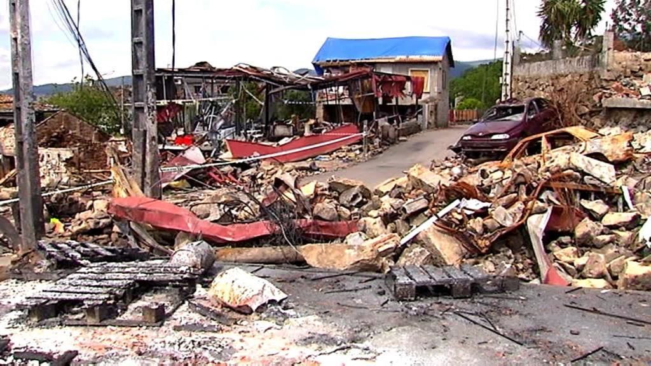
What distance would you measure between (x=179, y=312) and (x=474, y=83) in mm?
54720

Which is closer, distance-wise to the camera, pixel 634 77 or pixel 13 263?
pixel 13 263

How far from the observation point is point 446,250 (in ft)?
27.5

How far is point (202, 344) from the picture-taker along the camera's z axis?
488cm

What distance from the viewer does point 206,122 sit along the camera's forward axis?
20.6 m

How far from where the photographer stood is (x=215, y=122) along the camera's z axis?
19875 millimetres

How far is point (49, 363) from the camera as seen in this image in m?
4.50

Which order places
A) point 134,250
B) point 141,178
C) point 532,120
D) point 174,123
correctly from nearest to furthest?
1. point 134,250
2. point 141,178
3. point 532,120
4. point 174,123

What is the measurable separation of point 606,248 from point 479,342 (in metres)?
4.18

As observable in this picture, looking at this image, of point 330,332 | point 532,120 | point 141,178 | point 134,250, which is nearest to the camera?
point 330,332

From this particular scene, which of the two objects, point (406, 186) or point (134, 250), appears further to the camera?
point (406, 186)

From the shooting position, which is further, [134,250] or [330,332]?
[134,250]

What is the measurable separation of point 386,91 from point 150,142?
1659 cm

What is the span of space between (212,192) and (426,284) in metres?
8.16

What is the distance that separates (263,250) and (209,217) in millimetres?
1434

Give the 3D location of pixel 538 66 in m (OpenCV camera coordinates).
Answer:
(6.84, -3.75, 19.59)

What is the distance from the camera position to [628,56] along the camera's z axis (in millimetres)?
15359

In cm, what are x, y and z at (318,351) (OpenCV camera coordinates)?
(-5, 132, 478)

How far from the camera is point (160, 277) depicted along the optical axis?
20.2ft

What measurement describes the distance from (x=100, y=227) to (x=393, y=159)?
35.2ft

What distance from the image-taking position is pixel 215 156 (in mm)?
17906

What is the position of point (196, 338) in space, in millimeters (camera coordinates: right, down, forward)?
(-1064, 1284, 5008)

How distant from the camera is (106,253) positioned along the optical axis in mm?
7363
